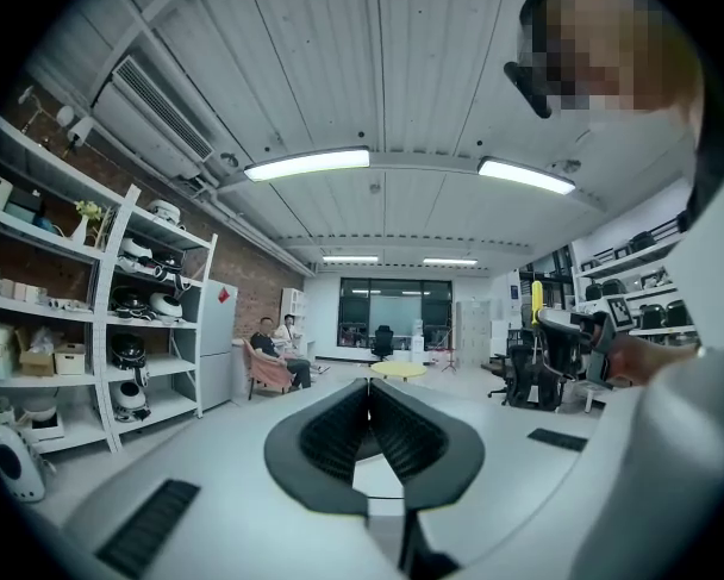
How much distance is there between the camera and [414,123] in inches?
49.84

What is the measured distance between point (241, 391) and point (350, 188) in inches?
130.61

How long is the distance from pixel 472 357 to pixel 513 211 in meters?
3.862

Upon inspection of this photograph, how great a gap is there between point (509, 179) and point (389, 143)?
4.101 feet

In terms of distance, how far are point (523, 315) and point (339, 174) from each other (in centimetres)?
668.3

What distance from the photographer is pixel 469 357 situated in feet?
14.296

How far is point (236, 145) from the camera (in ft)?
4.747

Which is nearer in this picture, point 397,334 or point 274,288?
point 274,288

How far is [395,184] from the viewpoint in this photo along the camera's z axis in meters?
2.124

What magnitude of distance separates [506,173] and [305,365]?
3.302m

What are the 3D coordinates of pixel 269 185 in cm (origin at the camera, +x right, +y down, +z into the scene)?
(-130.4, -147.2, 217.0)

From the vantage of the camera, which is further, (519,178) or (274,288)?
(274,288)

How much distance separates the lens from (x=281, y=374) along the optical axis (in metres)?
2.230

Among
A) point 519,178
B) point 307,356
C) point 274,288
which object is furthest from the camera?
point 307,356

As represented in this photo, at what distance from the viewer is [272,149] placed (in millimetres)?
1588

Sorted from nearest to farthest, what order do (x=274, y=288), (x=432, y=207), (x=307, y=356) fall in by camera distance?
(x=432, y=207)
(x=274, y=288)
(x=307, y=356)

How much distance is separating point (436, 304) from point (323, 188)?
419.6 centimetres

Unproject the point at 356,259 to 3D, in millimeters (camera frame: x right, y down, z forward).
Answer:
(-117, -671, 3853)

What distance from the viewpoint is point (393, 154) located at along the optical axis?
5.313 ft

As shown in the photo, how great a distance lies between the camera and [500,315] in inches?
177.83

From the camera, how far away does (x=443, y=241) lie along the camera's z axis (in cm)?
347.5

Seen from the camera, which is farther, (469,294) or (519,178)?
(469,294)

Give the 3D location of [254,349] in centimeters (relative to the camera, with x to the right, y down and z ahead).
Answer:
(-150.4, 83.2, 224.3)
